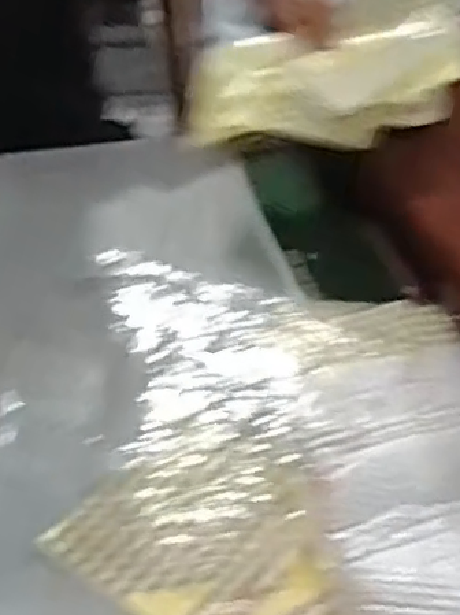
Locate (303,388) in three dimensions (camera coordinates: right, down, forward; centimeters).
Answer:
(6.2, 6.9, 67.7)

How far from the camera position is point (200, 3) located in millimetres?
1356

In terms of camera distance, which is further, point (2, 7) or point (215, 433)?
point (2, 7)

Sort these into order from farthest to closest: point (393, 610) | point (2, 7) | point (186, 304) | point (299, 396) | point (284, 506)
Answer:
point (2, 7)
point (186, 304)
point (299, 396)
point (284, 506)
point (393, 610)

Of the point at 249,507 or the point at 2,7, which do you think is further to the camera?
the point at 2,7

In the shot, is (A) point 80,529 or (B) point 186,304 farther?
(B) point 186,304

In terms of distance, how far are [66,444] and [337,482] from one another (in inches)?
8.82

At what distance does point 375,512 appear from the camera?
1.903ft

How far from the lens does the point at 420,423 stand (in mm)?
633

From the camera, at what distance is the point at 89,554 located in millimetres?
591

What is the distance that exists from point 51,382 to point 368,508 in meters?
0.300

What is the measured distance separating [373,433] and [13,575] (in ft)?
0.943

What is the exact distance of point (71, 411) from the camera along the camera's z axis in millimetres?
690

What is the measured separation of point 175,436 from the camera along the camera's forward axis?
66.0 centimetres

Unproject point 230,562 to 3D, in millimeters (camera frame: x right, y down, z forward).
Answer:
(0, 183, 571)

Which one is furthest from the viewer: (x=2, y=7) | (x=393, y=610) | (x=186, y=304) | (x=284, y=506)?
(x=2, y=7)

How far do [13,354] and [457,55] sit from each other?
0.511 meters

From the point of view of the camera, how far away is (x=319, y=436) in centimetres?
63.4

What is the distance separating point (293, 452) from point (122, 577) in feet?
0.521

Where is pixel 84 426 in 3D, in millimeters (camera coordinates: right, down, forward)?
(-120, 100, 678)

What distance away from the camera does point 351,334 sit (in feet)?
2.385

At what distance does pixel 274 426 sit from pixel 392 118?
0.353 metres

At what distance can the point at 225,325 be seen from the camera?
0.761m
